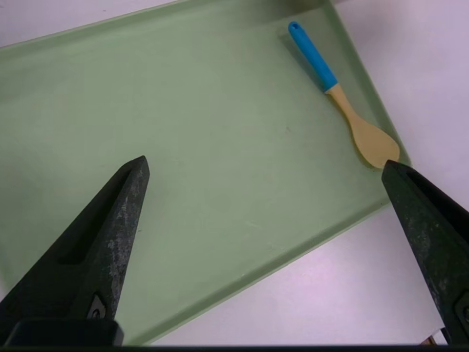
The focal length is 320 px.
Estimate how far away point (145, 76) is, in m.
0.294
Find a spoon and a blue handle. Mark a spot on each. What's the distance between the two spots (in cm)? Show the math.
Spoon: pixel (378, 148), depth ≈ 33.3 cm
Blue handle: pixel (302, 40), depth ≈ 31.9 cm
Gap across the image ≈ 13.7 cm
Depth gap = 33.3 - 31.9 = 1.4 cm
Straight-line distance = sqrt(gap across the image^2 + depth gap^2) = sqrt(13.7^2 + 1.4^2) = 13.8 cm
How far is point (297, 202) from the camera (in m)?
0.311
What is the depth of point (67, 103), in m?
0.273
